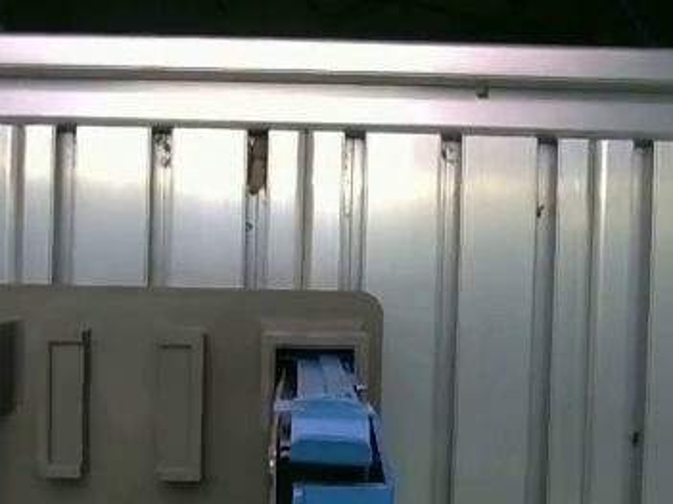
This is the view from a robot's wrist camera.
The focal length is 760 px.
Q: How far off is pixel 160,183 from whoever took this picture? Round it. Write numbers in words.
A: Thirty-two centimetres.
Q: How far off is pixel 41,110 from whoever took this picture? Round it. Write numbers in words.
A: Thirty-one centimetres.
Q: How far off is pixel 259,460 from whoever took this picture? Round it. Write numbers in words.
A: Thirty centimetres.
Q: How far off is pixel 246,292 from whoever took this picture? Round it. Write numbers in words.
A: Thirty-one centimetres.
